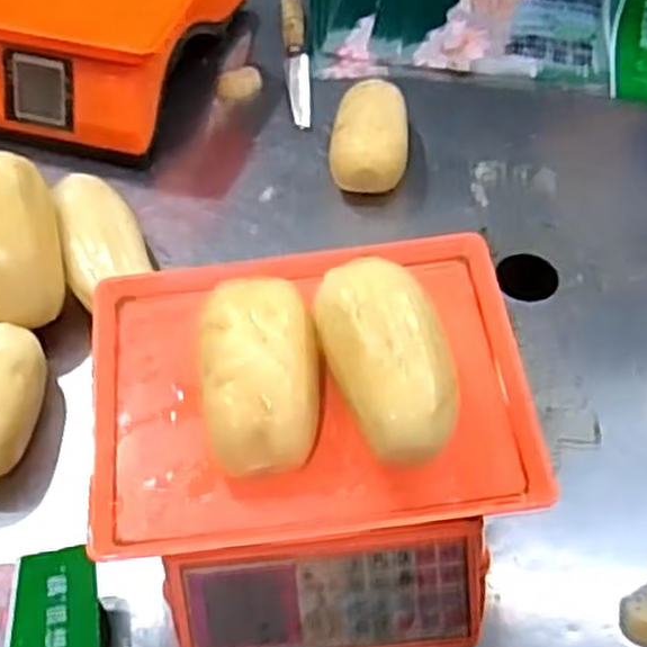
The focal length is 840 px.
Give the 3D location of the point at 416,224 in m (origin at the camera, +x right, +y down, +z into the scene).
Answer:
(0.093, -0.094, 0.867)

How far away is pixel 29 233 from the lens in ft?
2.474

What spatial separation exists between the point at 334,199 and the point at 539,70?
303 mm

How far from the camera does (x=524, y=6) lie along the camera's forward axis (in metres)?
1.084

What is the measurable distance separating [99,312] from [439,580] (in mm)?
321

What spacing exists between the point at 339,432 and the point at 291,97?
53.2 centimetres

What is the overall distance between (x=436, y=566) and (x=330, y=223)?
41.7cm

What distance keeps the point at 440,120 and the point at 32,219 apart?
0.464 meters

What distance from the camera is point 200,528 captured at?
0.538 meters

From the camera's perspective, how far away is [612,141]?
3.190 ft

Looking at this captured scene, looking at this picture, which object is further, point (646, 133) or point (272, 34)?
point (272, 34)

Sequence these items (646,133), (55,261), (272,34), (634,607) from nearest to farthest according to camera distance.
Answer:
(634,607) < (55,261) < (646,133) < (272,34)

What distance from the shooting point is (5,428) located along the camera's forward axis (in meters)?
0.678

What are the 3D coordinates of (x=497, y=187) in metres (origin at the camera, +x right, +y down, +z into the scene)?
(0.179, -0.134, 0.899)

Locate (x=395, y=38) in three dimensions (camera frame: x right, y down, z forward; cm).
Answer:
(8.5, -32.8, 106.2)

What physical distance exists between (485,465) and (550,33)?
67.3 centimetres

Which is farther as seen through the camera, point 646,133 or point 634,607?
point 646,133

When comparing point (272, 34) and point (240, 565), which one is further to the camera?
point (272, 34)

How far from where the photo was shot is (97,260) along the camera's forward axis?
77.8 cm

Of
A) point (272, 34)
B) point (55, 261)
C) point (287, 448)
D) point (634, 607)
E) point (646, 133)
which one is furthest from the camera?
point (272, 34)

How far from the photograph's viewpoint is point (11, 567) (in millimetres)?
604

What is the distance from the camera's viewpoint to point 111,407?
592mm

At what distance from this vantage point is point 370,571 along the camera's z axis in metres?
0.555
